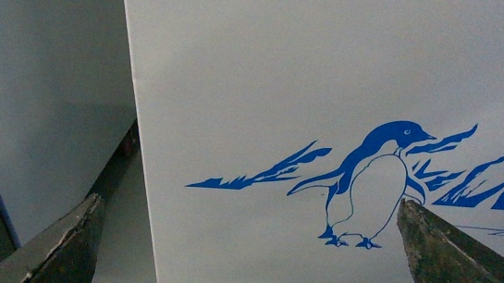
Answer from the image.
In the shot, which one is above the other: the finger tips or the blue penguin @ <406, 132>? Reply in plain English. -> The blue penguin @ <406, 132> appears above the finger tips in the shot.
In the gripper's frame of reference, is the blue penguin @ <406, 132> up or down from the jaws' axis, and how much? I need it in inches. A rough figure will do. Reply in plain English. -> The up/down offset of the blue penguin @ <406, 132> from the tool axis, in the tool frame, is 2 inches down.
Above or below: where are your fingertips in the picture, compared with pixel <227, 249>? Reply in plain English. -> The fingertips appear above pixel <227, 249> in the picture.
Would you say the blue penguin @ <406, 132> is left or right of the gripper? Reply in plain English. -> To reach the blue penguin @ <406, 132>, the hand has to go right.
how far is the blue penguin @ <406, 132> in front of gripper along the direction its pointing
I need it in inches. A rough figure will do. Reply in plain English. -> Along where the gripper points, the separation between its tips and the blue penguin @ <406, 132> is 6 inches.
